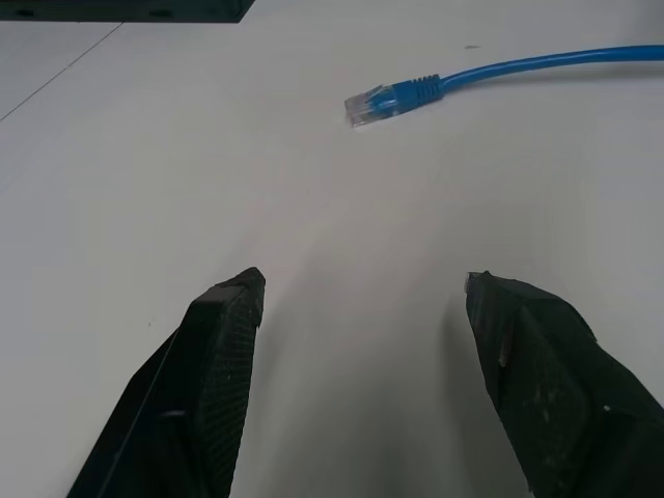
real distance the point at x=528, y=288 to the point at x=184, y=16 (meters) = 0.270
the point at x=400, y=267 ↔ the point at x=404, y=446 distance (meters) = 0.055
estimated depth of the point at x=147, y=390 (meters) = 0.063
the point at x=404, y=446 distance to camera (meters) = 0.103
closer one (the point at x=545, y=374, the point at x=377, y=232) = point at x=545, y=374
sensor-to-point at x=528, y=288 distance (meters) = 0.083
